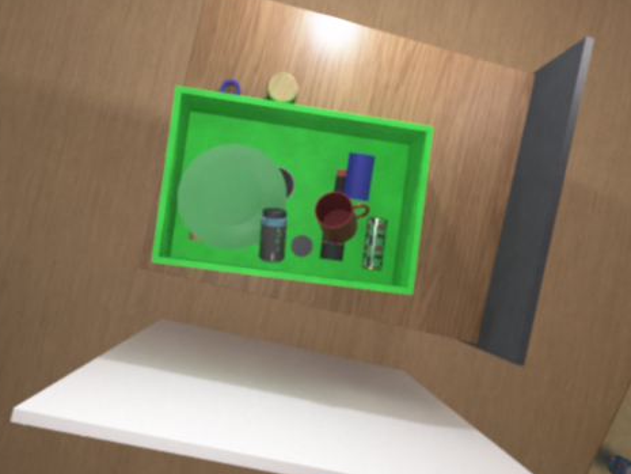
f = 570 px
depth from camera for the can at x=375, y=243
145 cm
how far away is pixel x=377, y=261 from the camera in this shot
145 cm
I need the actual distance from the mug at x=358, y=175 to the can at x=375, y=243, not the on-screen one.
18 cm
At what distance from the camera does pixel x=361, y=329 appear?
219 cm
Report the depth value at the mug at x=358, y=175.
139 cm
Measure the straight-line distance from pixel x=166, y=246 to pixel x=345, y=211.
44 cm
How far is pixel x=372, y=215 from where the picture was taken?
150 cm
